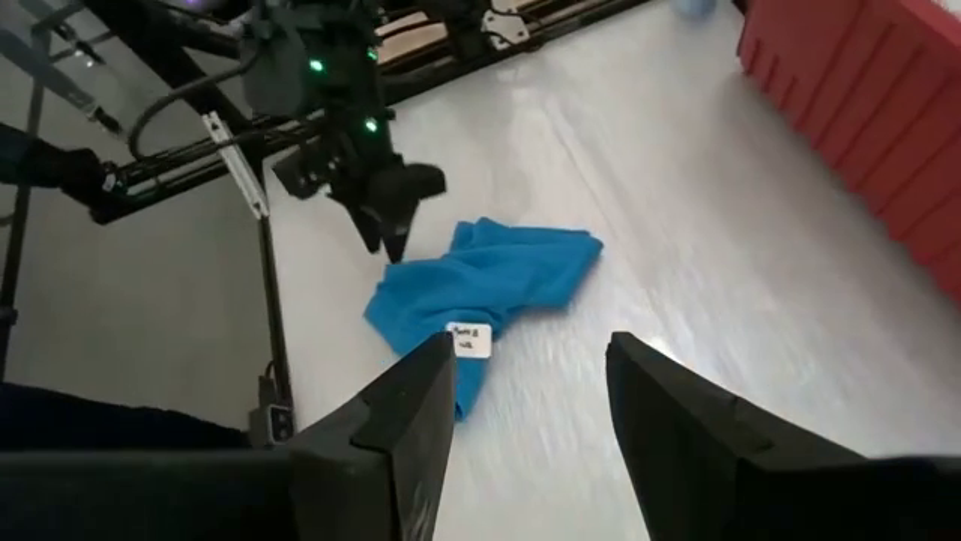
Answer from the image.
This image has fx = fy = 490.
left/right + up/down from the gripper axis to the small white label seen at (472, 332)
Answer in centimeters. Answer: 2.3 centimetres left / 19.7 centimetres down
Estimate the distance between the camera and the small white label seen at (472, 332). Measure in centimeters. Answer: around 54.2 centimetres
